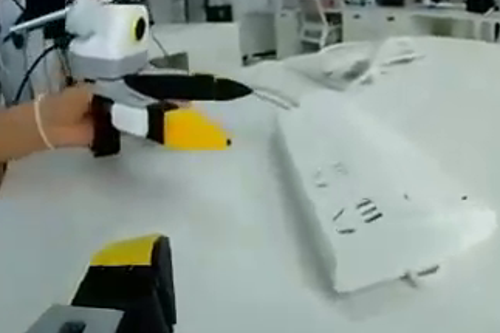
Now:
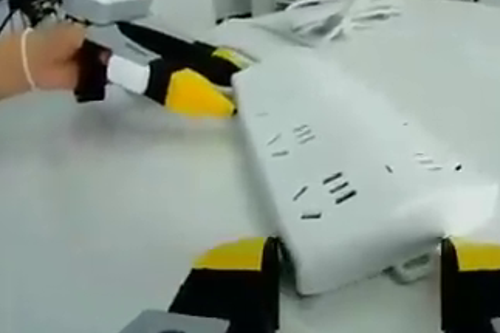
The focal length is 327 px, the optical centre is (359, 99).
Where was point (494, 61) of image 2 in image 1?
out of view
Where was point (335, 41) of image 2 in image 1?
[364, 84]
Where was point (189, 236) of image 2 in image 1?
[241, 249]
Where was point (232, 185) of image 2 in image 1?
[276, 209]
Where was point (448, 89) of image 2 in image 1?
[462, 128]
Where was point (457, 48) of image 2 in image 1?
[473, 90]
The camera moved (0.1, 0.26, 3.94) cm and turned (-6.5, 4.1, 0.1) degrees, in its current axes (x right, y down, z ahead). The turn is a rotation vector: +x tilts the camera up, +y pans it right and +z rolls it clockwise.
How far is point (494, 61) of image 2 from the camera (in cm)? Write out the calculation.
Same point in image 1: out of view, so can't triangulate
Depth ≈ 38.1 cm
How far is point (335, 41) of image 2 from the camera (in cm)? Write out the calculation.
Same point in image 1: (364, 84)
Lens distortion: small
With the camera's turn undone = (364, 84) rotated by (6.5, -4.1, -0.1) degrees = (340, 46)
Disparity in x = 340 − 335 = 5 px, too small to triangulate
Depth ≈ 44.8 cm
